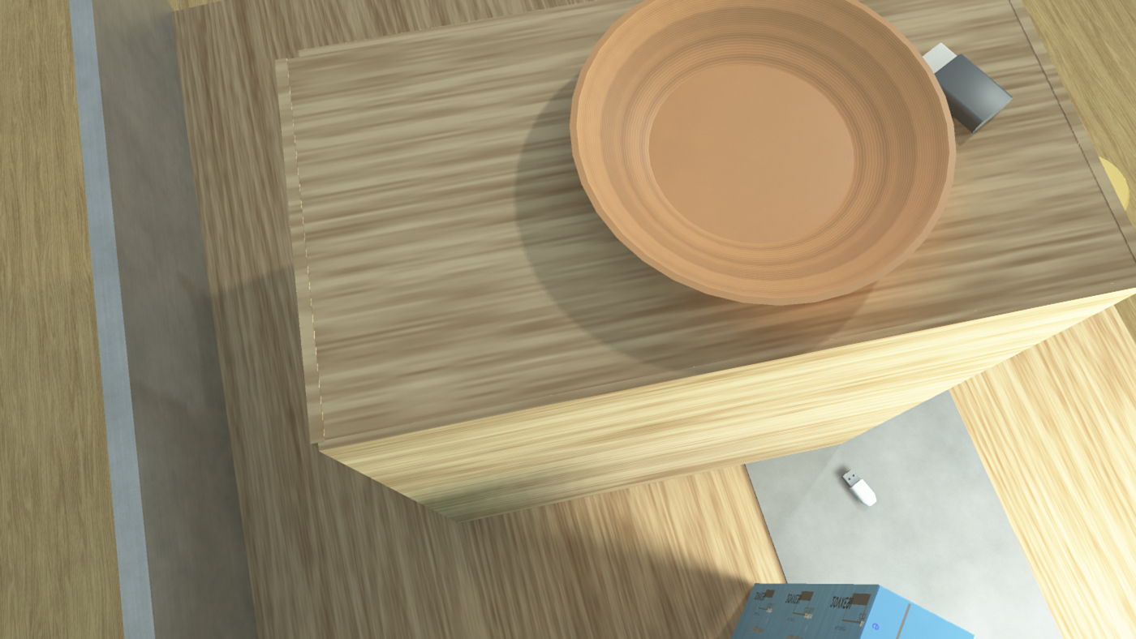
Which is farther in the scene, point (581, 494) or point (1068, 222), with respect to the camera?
point (581, 494)

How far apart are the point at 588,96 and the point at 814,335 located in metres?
0.146

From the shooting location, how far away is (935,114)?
34.0 cm

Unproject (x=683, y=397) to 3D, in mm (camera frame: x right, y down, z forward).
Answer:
(55, 37, 364)

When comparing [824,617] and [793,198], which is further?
[824,617]

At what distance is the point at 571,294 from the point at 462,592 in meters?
0.447

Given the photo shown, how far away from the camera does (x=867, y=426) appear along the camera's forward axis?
0.632m

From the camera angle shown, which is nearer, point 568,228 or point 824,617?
point 568,228

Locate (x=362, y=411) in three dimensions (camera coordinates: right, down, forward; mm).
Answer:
(-86, 39, 321)

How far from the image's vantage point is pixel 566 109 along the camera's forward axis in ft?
1.208

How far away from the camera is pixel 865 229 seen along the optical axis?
33.3 centimetres

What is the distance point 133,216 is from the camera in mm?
656

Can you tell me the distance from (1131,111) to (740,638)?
167.9 cm

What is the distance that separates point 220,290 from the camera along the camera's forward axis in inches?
30.92

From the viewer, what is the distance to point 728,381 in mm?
350

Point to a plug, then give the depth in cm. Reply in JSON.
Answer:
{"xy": [859, 488], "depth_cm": 70.5}

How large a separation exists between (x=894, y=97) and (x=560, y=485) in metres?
0.367

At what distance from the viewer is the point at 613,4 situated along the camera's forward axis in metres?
0.388
